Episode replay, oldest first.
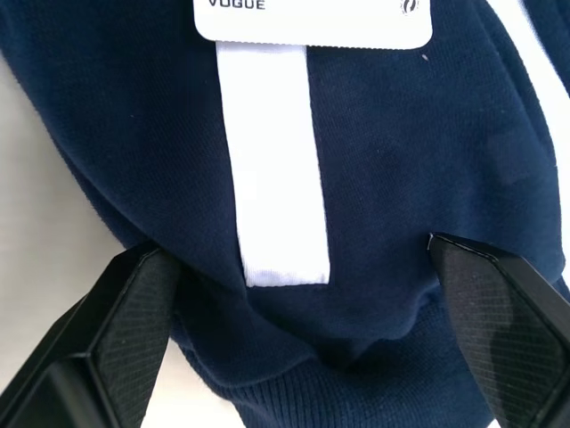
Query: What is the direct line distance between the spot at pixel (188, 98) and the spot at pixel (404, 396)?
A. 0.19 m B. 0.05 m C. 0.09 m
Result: C
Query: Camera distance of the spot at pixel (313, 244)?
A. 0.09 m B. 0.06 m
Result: A
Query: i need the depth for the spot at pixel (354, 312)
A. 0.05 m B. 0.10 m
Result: B
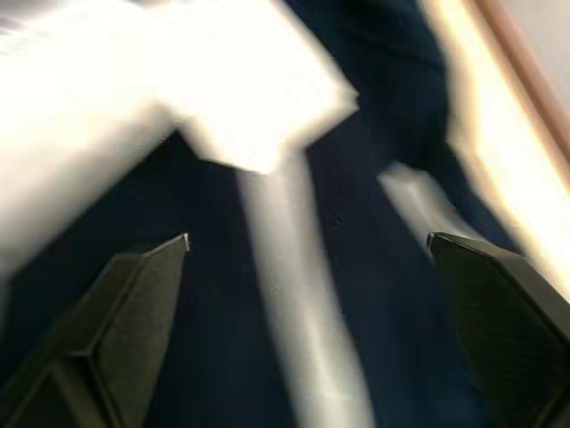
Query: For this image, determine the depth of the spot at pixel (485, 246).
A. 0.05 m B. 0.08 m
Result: B
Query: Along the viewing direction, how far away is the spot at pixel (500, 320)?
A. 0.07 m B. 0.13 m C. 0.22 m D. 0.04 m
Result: A
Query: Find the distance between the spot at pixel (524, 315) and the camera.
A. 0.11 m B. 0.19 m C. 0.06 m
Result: C
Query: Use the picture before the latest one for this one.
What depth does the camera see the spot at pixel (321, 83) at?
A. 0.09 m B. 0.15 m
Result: A
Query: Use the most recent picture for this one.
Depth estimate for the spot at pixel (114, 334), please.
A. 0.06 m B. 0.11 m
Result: A
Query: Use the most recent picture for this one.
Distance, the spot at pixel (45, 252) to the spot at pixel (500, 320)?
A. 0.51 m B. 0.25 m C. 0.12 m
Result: C
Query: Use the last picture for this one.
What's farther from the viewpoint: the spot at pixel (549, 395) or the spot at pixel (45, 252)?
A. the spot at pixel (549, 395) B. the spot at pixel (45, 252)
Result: B
